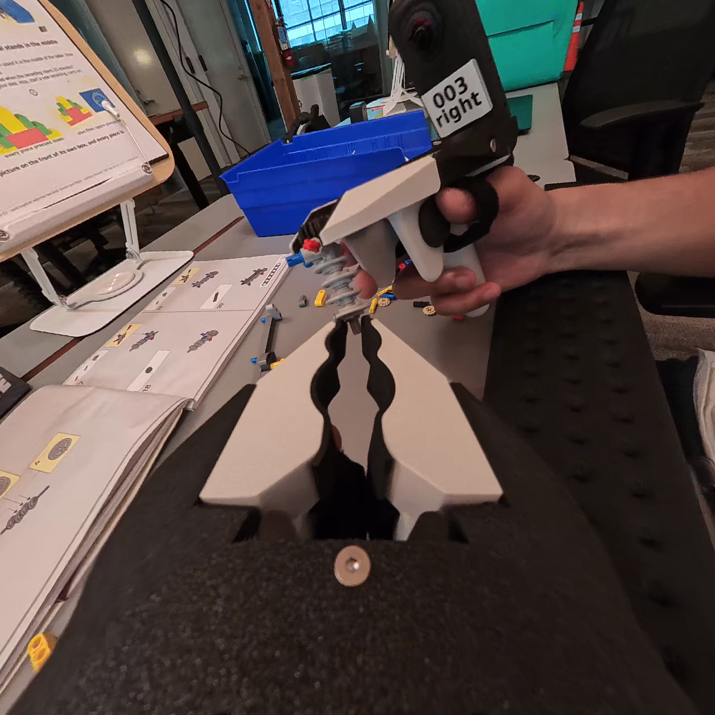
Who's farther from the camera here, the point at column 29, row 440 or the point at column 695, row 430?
the point at column 29, row 440
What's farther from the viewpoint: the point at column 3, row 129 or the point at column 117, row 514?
the point at column 3, row 129
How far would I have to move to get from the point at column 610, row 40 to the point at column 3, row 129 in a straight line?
143.3 cm
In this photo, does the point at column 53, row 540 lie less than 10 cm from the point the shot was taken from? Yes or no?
no
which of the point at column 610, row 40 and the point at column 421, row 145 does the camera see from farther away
the point at column 610, row 40
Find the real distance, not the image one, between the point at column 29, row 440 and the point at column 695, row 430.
54.0 cm
